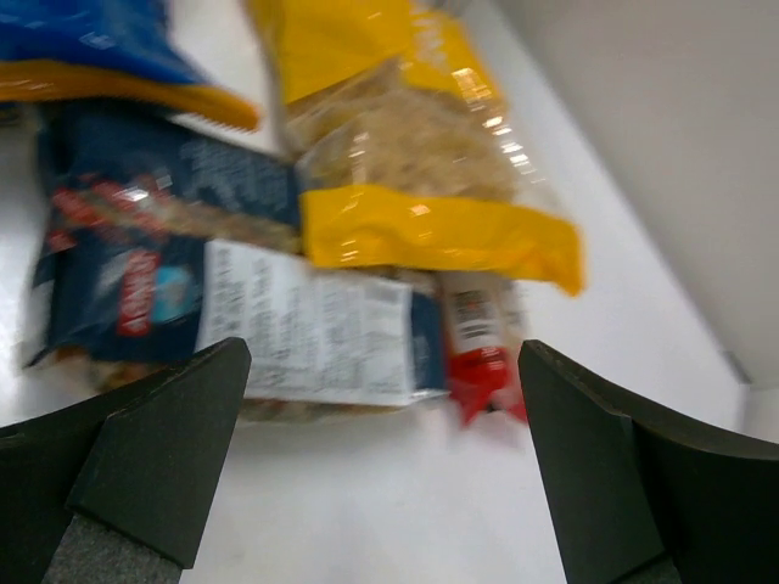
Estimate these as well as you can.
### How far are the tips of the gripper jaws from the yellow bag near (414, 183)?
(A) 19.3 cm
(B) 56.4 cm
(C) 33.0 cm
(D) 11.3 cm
D

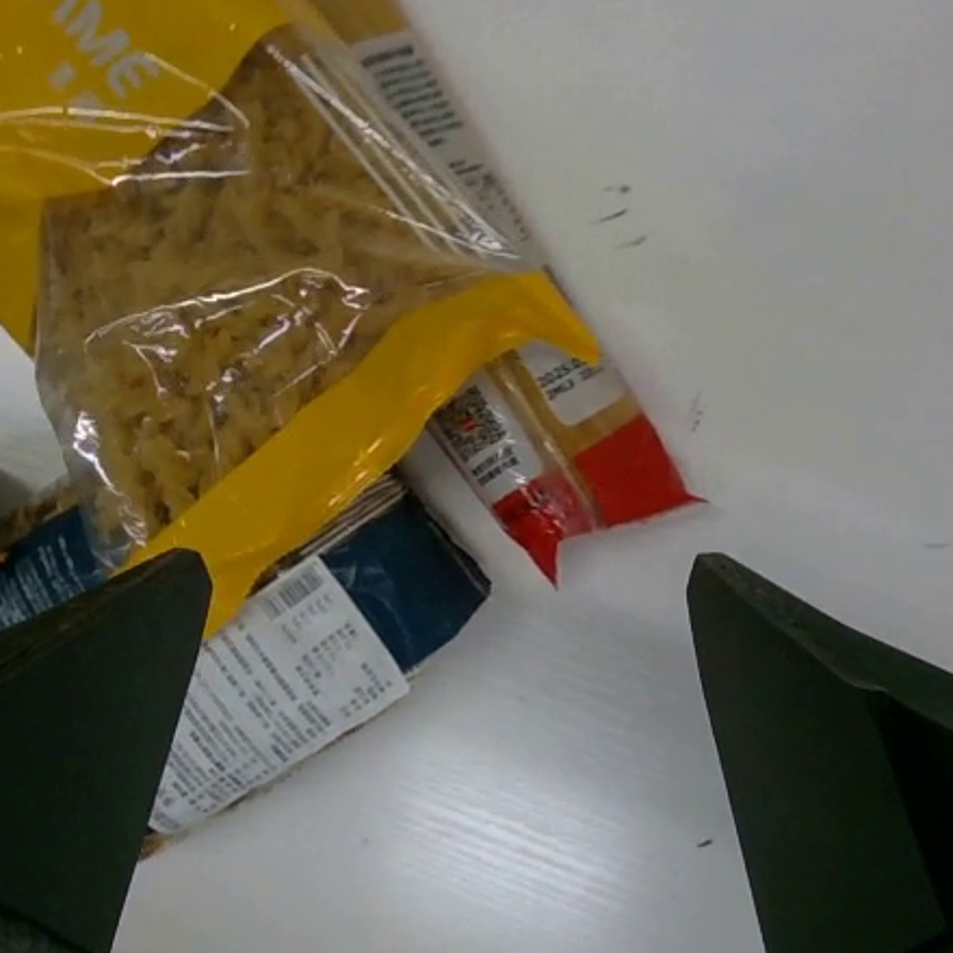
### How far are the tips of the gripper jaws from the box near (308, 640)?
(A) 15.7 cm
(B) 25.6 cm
A

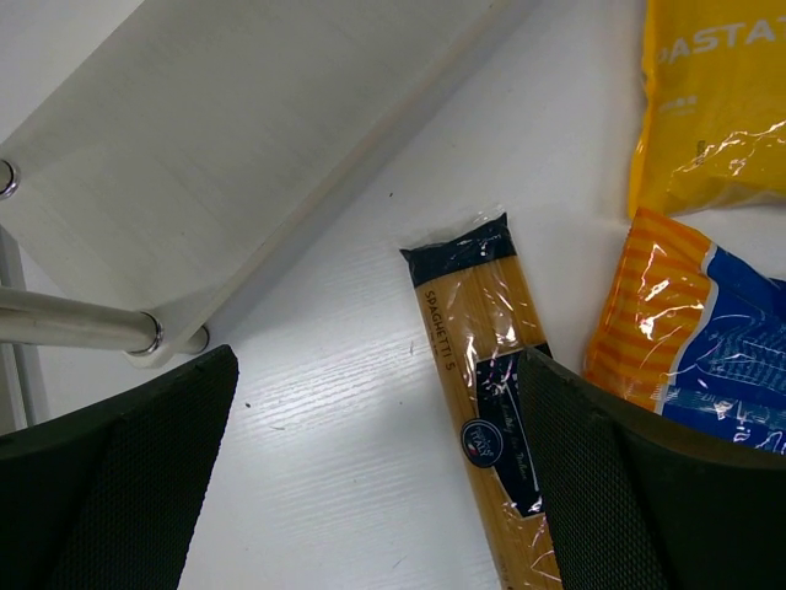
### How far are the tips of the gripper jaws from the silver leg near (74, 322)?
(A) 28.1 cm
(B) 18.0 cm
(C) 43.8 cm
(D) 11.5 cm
B

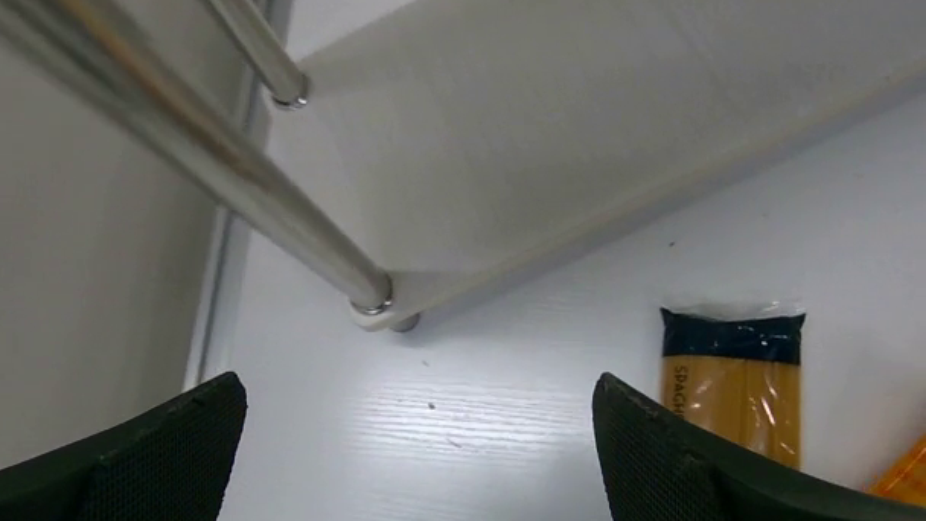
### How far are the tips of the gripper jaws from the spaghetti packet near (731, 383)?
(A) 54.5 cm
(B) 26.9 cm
B

